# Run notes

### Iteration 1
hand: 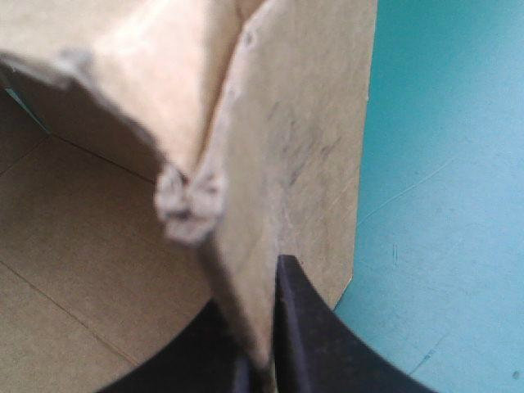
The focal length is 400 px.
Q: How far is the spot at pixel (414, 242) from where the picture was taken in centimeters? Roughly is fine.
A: approx. 23 centimeters

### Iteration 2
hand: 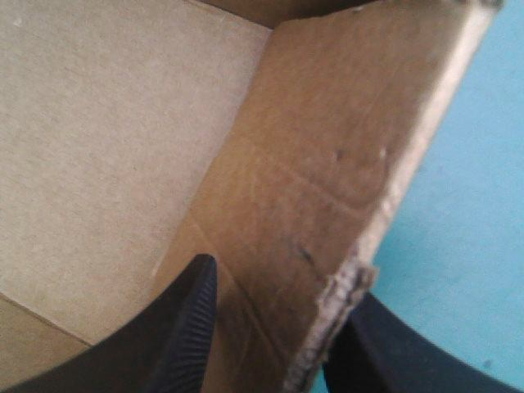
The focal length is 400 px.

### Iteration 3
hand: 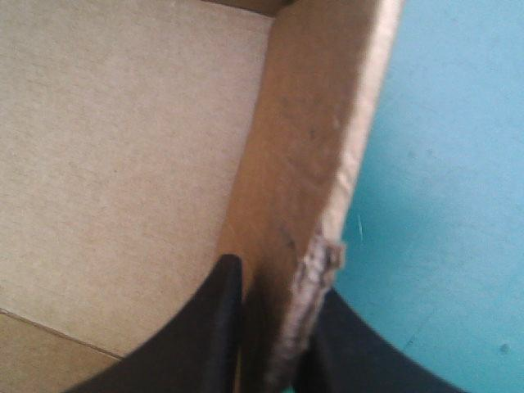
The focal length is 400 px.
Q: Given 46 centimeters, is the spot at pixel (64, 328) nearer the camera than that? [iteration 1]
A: yes
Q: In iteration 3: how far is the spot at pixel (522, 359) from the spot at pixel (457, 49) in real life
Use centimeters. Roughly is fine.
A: approx. 13 centimeters
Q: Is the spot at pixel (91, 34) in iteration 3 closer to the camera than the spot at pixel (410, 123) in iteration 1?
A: yes
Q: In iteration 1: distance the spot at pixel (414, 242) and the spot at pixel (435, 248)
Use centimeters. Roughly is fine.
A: approx. 1 centimeter
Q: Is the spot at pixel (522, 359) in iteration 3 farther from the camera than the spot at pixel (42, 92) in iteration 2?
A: no
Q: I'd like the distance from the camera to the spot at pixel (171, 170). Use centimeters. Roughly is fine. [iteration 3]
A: approx. 19 centimeters
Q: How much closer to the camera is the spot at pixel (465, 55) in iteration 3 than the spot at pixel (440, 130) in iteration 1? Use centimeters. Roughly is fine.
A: 10 centimeters
